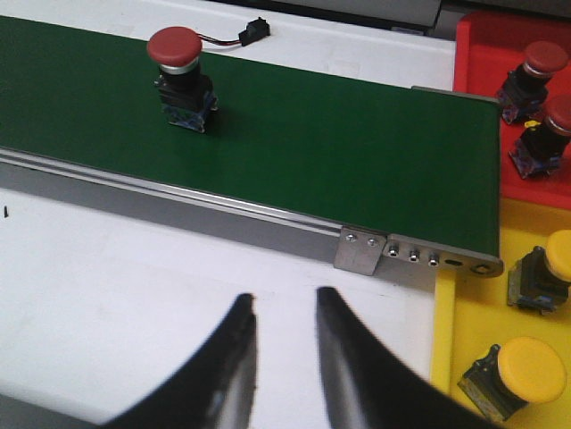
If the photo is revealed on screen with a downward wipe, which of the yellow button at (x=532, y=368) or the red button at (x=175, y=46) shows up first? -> The red button
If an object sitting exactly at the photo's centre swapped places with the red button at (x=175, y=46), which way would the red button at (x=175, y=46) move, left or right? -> Right
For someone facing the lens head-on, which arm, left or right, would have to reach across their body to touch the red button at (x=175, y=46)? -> Left
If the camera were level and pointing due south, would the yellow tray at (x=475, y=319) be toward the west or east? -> West
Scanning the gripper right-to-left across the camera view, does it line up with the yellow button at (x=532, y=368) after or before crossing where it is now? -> Before
